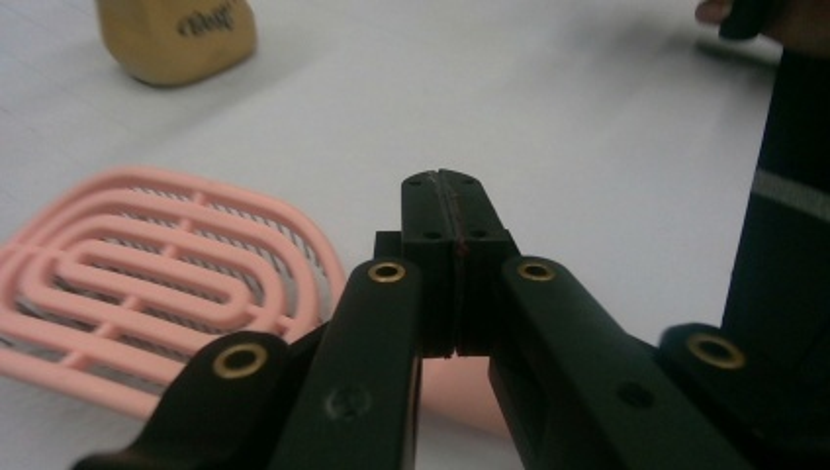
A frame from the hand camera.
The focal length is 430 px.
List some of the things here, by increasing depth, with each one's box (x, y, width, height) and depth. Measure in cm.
1. pink plastic hair brush: [0, 168, 345, 249]; 12.5 cm
2. yellow cup: [96, 0, 160, 86]; 22.5 cm

